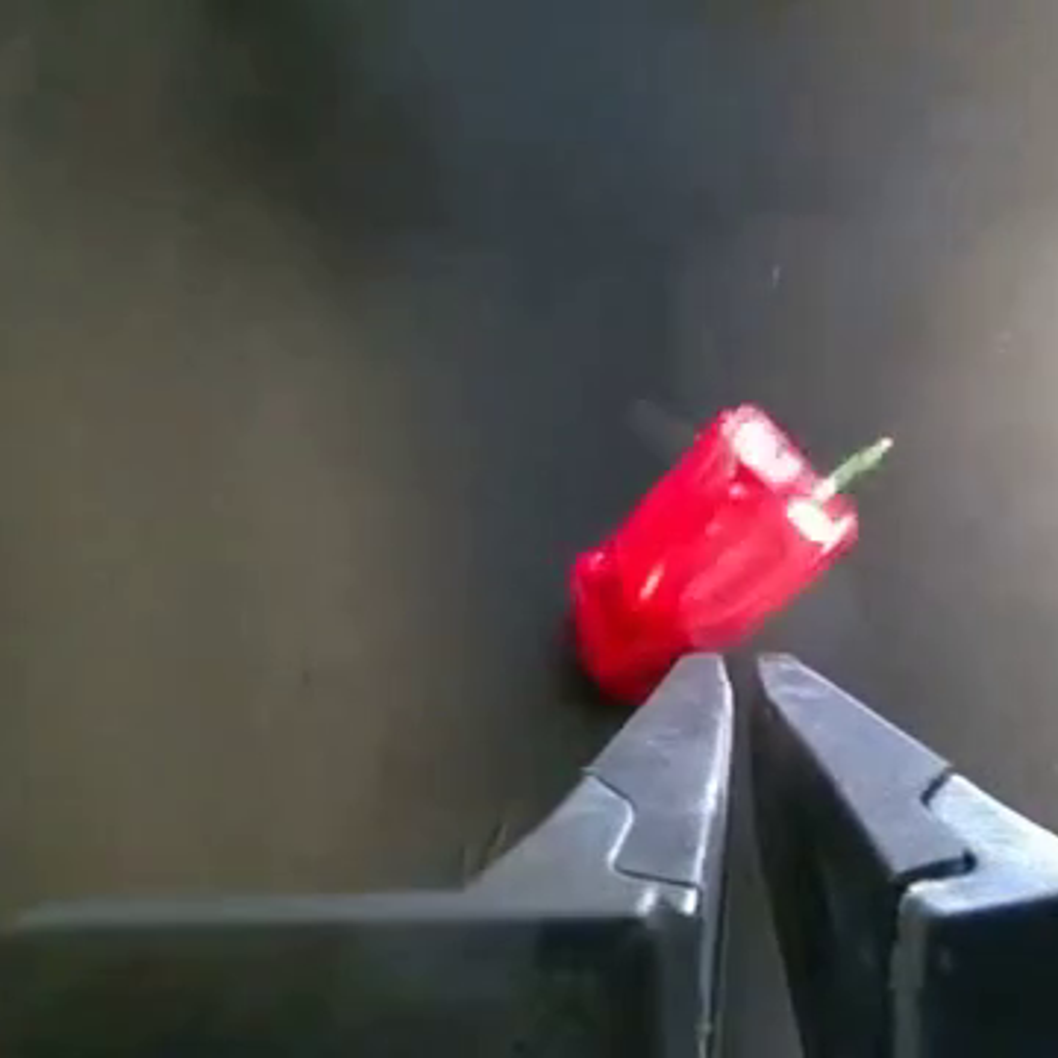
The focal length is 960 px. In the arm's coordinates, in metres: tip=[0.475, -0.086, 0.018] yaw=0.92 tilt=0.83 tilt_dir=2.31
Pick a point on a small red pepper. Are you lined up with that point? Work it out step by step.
Small red pepper: pixel (715, 553)
Spot straight below the gripper: (715, 732)
Gap right in the picture ≈ -0.006 m
Gap up in the picture ≈ 0.014 m
Picture right, in the arm's axes = (cos(yaw), sin(yaw)) = (cos(0.92), sin(0.92)) = (0.606, 0.796)
Picture up, in the arm's axes = (-sin(yaw), cos(yaw)) = (-0.796, 0.606)
Move = gap right × picture right + gap up × picture up = -0.006 × (0.606, 0.796) + 0.014 × (-0.796, 0.606) = (-0.015, 0.004) m
Goal = tip + move = (0.475, -0.086) + (-0.015, 0.004) = (0.460, -0.082) m
Distance to move = √((-0.015)² + 0.004²) = 0.016 m
Lined up (within 0.02 m)? 0.016 < 0.02, so yes
